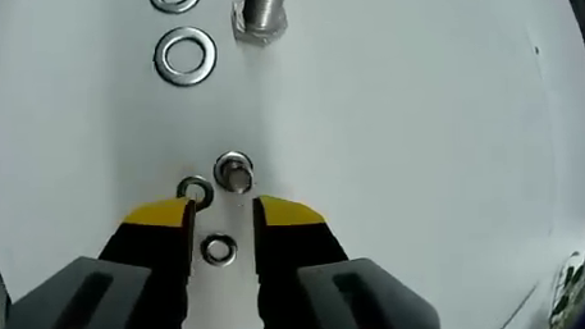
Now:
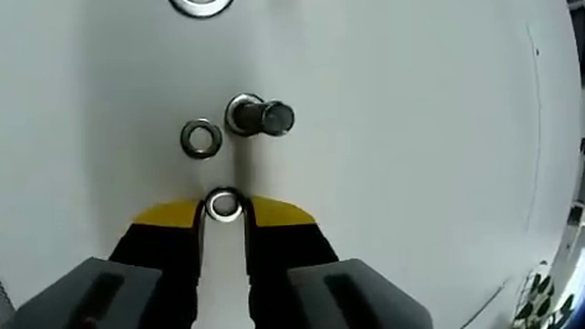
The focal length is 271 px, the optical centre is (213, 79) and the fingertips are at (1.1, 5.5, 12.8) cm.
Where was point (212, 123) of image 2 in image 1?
[204, 179]
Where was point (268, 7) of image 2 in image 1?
[247, 69]
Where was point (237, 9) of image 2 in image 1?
[219, 74]
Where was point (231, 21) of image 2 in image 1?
[214, 86]
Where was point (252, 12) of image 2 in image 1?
[233, 75]
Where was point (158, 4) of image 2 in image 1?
[147, 77]
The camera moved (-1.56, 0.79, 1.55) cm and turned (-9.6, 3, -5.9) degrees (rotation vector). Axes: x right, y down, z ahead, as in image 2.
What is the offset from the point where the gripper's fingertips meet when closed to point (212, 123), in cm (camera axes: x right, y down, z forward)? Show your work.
In image 1: (204, 179)
Lens distortion: small
With the camera's turn undone = (204, 179) rotated by (9.6, -3, 5.9) degrees = (183, 128)
Shift in x = 183 - 212 = -29 px
Pixels from centre = 183 - 213 = -30 px
Depth = (focal length * move right - pixels from centre * move ahead) / shift = (271 * (-1.56) - (-30) * 1.55) / (-29) = (-422.76 - (-46.5)) / (-29) = -376.26 / (-29) = 13.0 cm
Right of the camera = (x - centre x) * depth / focal length = (212 - 213) * 13.0 / 271 = 0.0 cm
Down from the camera = (y - centre y) * depth / focal length = (123 - 79) * 13.0 / 271 = 2.1 cm
Offset = (right, down, depth) - fingertips = (0.0, 2.1, 13.0) - (1.1, 5.5, 12.8) = (-1.1, -3.4, 0.2) cm
Would the fingertips close on that exact spot? no
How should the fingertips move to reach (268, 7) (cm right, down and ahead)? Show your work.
In image 1: (247, 69)
Lens distortion: small
With the camera's turn undone = (247, 69) rotated by (9.6, -3, 5.9) degrees = (236, 26)
Shift in x = 236 - 268 = -32 px
Pixels from centre = 236 - 213 = 23 px
Depth = (focal length * move right - pixels from centre * move ahead) / shift = (271 * (-1.56) - 23 * 1.55) / (-32) = (-422.76 - 35.65) / (-32) = -458.41 / (-32) = 14.3 cm
Right of the camera ~ 3.0 cm
Down from the camera ~ -4.0 cm
Offset = (right, down, depth) - fingertips = (3.0, -4.0, 14.3) - (1.1, 5.5, 12.8) = (1.9, -9.5, 1.5) cm
Would the fingertips close on that exact spot? no
